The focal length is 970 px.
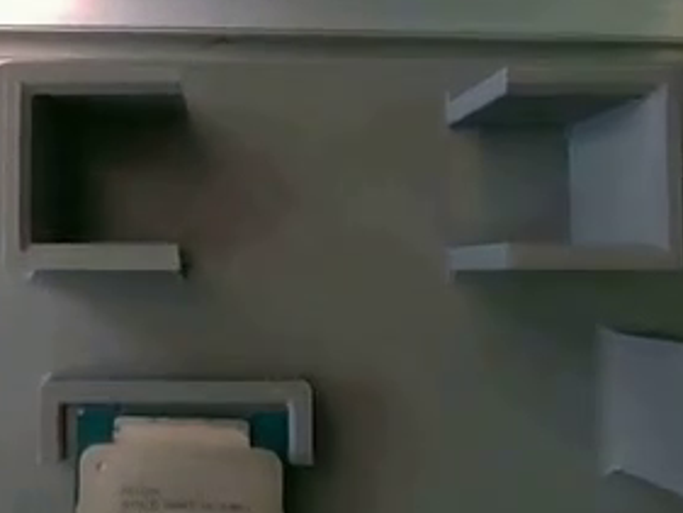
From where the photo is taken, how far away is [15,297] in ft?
0.688

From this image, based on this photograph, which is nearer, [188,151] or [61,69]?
[61,69]

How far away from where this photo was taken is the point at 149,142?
0.216 metres

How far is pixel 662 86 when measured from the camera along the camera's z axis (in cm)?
19.2

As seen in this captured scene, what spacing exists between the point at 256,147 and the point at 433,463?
0.267 ft

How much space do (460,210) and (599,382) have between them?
4.9 centimetres

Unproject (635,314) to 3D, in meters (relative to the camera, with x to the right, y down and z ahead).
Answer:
(0.065, 0.013, 0.233)

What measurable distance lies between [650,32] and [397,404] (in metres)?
0.106

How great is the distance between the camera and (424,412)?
0.225 meters

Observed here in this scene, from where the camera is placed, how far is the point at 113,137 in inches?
8.42

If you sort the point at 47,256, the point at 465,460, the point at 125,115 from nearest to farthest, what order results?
the point at 47,256 < the point at 125,115 < the point at 465,460

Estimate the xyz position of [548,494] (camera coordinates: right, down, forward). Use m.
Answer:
(0.045, 0.053, 0.229)

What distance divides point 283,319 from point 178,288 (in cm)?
2.5

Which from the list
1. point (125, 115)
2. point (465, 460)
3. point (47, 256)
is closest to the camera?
point (47, 256)

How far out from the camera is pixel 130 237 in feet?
0.703

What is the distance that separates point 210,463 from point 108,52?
3.83 inches

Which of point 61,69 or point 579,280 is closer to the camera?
point 61,69

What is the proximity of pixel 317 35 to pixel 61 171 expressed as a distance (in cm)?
6.9

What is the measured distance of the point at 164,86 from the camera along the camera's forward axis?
0.181m

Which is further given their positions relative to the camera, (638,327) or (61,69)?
(638,327)

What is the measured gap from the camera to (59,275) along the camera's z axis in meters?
0.211

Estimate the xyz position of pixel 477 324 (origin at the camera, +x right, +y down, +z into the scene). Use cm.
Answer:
(3.0, 1.5, 22.7)

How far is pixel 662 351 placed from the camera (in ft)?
0.685
